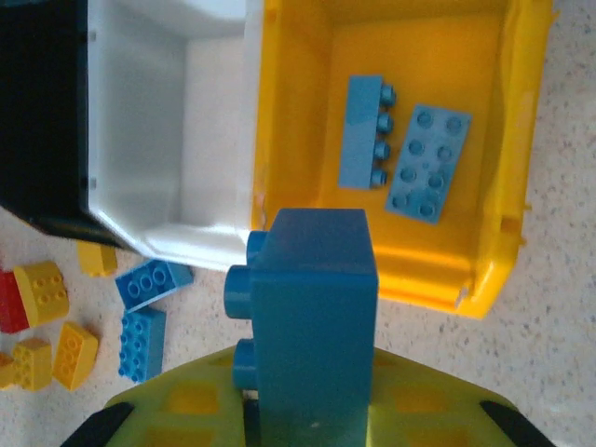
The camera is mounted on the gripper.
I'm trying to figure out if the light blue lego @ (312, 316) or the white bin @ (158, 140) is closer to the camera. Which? The light blue lego is nearer.
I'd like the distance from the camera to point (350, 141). Looks like 0.209 m.
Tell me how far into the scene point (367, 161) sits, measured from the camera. I'd say 0.207 m.
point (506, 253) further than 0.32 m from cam Nope.
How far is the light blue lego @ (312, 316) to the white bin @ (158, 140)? 0.247 m or so.
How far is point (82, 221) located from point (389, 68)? About 0.258 m apart.
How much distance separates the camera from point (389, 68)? Roughly 0.226 m from the viewpoint.
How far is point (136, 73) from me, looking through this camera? I'd say 0.244 m.
